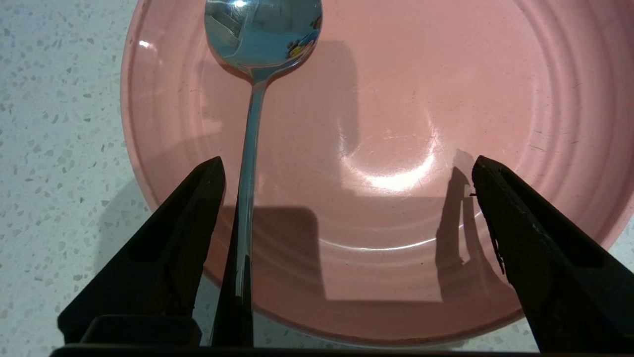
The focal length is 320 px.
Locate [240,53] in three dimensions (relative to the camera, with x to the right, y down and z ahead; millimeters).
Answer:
(-29, -51, 127)

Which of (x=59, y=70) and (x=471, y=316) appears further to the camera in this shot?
(x=59, y=70)

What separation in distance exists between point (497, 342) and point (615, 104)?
10.2cm

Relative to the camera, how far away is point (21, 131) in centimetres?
14.8

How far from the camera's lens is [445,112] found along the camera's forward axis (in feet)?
0.44

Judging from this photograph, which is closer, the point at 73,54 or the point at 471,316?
the point at 471,316

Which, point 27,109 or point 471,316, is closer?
point 471,316

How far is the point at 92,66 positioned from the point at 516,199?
0.18 m

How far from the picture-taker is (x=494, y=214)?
10.0cm

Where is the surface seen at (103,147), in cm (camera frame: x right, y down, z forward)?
(-9.5, -1.6, 14.5)

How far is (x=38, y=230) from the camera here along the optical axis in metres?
0.14

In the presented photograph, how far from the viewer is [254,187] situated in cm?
12.8

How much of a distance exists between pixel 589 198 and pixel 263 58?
0.436 feet

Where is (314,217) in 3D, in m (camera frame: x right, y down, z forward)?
(0.000, 0.014, 0.126)

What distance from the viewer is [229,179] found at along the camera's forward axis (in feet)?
0.43

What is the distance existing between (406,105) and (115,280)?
0.12 meters

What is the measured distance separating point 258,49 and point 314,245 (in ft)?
0.26

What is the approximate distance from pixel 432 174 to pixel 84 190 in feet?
0.49

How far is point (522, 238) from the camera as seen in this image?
0.280ft

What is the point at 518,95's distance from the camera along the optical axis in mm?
133

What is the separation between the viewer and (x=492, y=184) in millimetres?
101
